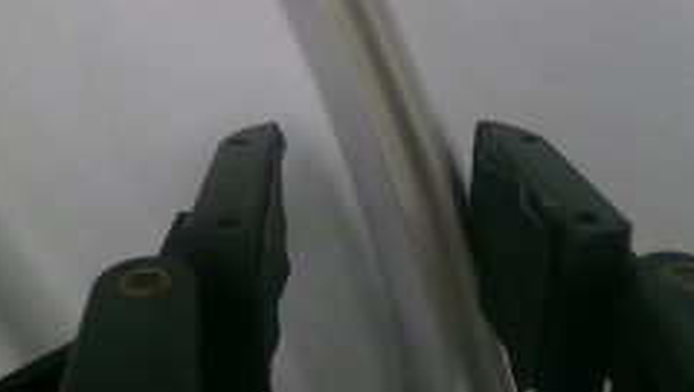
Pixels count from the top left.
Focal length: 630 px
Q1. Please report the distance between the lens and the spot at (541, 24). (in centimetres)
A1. Approximately 11.5 cm.

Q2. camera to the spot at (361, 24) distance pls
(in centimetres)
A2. Approximately 11.1 cm.

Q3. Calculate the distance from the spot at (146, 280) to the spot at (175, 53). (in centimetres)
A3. Approximately 5.6 cm.

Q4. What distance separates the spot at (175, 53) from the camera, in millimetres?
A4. Approximately 110 mm.

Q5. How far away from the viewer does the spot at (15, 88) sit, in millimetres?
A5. Approximately 108 mm.

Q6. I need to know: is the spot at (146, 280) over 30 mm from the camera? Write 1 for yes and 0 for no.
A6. 1

